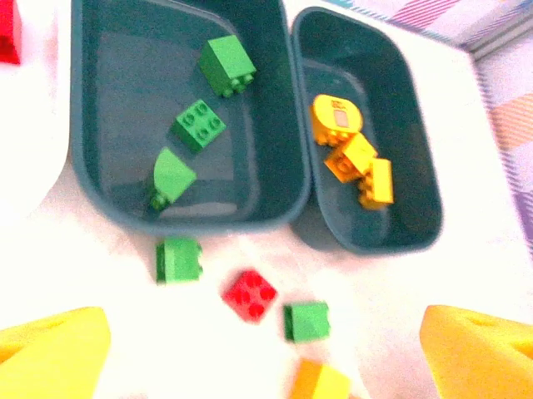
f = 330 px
1. Give the two-axis move, ignoring depth, that centers the gripper on the yellow lego seen at (336, 118). Answer in centimeters.
7.6 cm to the right, 0.1 cm up
2. Give the two-axis move, ignoring depth, that centers the gripper on the green lego seen at (225, 62). Answer in centimeters.
3.2 cm to the left, 5.6 cm up
3. If I wanted my jaws lined up with the red lego seen at (251, 297), how far would I slide sideways in centimeters?
0.9 cm to the left
